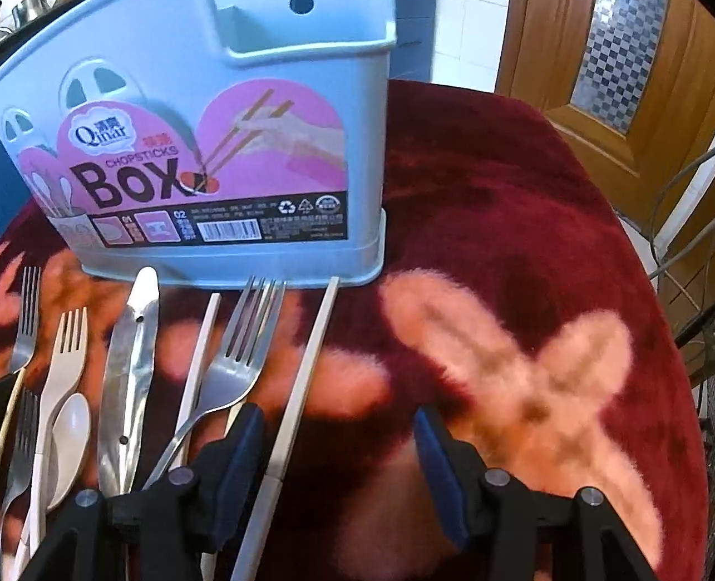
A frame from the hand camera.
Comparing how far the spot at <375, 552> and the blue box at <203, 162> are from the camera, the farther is the blue box at <203, 162>.
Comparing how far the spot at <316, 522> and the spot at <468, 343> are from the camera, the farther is the spot at <468, 343>.
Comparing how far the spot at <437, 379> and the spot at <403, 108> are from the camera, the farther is the spot at <403, 108>.
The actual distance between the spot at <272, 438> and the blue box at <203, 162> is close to 10.1cm.
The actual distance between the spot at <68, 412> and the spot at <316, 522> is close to 11.2cm.
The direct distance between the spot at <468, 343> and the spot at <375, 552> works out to 9.2cm.
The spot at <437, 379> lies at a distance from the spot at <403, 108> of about 25.6cm.
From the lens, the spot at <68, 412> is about 9.8cm away.
